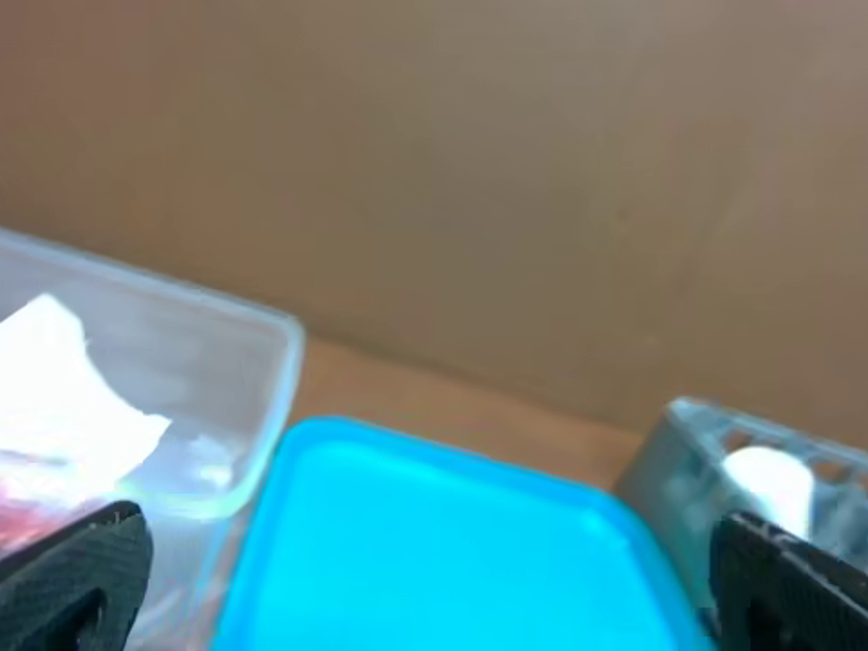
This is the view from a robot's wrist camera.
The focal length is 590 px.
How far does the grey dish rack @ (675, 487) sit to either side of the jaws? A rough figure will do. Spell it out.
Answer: eight inches right
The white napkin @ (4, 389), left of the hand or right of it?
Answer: left
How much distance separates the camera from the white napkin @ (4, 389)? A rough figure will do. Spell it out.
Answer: twelve inches
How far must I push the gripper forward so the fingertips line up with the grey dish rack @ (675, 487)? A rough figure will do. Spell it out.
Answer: twelve inches
